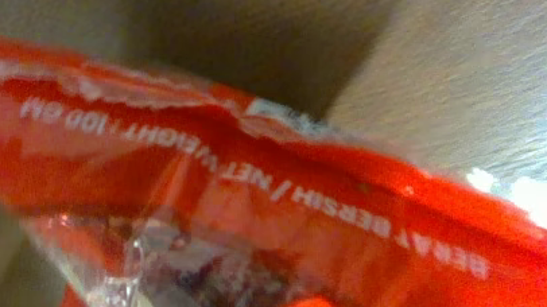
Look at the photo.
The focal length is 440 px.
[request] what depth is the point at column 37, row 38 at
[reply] 4.2 inches
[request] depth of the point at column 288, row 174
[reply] 3.9 inches
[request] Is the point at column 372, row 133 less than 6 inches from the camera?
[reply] yes
